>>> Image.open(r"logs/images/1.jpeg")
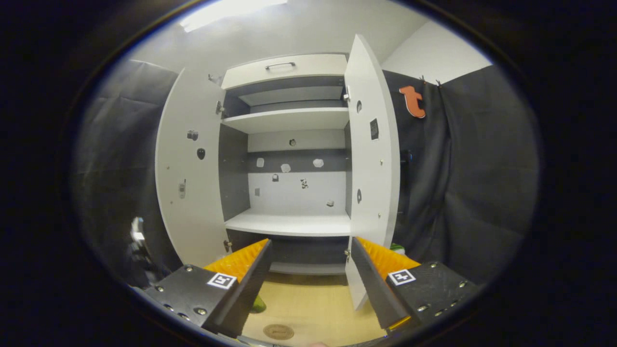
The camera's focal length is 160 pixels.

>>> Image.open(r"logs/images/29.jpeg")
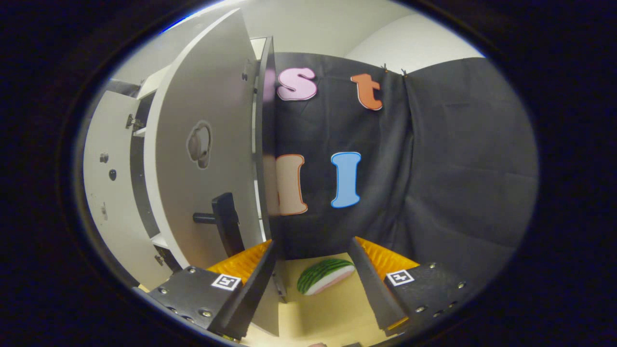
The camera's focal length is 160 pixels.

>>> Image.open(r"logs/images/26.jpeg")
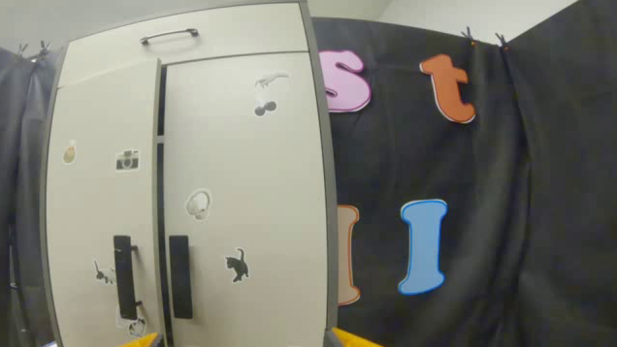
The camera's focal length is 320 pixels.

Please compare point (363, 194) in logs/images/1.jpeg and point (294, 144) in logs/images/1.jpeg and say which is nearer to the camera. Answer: point (363, 194) in logs/images/1.jpeg
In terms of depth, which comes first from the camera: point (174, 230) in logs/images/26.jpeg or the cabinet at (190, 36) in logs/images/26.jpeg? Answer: point (174, 230) in logs/images/26.jpeg
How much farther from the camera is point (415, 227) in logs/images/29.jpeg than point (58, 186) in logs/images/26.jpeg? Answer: 33.3 centimeters
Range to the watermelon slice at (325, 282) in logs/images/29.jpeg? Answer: approx. 49.9 centimeters
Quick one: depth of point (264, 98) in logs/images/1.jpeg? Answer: approx. 63.0 centimeters
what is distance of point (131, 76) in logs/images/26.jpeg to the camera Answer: approx. 44.9 centimeters
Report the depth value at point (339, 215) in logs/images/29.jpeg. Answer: approx. 78.8 centimeters
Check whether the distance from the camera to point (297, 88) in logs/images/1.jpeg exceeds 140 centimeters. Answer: nope
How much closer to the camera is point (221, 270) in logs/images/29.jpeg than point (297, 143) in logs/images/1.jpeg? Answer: 65.3 centimeters
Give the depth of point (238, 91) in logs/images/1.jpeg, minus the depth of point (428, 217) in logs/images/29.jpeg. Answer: -16.6 centimeters
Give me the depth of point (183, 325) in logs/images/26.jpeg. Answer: approx. 41.9 centimeters
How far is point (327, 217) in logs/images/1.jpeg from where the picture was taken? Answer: approx. 67.1 centimeters
